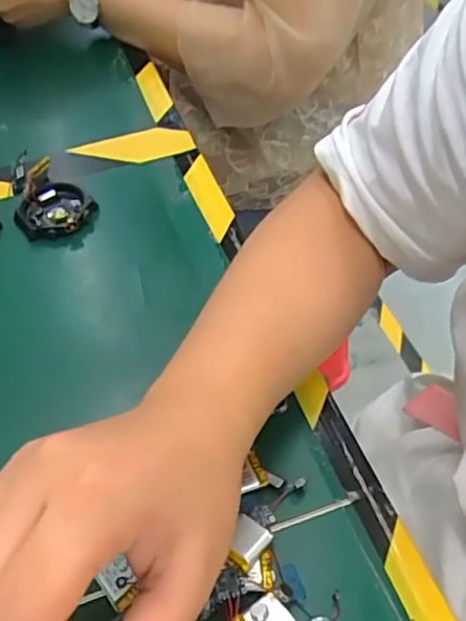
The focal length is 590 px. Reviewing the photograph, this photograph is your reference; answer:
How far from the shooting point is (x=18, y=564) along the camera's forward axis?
0.165 meters

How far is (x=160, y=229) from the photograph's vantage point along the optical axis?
42.3 centimetres

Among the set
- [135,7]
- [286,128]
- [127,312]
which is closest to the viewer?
[127,312]

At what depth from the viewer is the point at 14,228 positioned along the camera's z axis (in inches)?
16.35

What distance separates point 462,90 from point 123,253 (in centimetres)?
24.0

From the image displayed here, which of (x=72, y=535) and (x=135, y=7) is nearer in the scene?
(x=72, y=535)

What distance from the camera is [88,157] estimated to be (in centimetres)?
46.5

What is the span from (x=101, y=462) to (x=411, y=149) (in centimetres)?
20.7

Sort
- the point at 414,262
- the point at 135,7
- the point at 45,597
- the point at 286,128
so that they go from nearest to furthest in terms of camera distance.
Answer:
the point at 45,597, the point at 414,262, the point at 135,7, the point at 286,128

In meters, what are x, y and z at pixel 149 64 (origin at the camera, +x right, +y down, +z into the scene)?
(-0.075, -0.221, 0.533)

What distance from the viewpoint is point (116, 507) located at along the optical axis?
175 mm

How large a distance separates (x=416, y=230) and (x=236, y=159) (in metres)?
0.418

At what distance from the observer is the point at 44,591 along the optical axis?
160mm

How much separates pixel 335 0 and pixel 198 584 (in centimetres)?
48.3

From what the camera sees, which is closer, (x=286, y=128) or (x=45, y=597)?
(x=45, y=597)

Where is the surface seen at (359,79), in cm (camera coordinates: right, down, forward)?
(13.9, -25.5, 66.4)

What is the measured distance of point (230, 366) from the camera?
0.854 feet

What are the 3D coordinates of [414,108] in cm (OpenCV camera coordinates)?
(8.5, -9.5, 28.4)

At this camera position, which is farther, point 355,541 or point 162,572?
point 355,541

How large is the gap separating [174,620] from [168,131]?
383 millimetres

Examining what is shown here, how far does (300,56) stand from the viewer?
533mm

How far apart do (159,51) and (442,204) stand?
1.255 ft

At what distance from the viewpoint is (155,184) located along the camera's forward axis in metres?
0.449
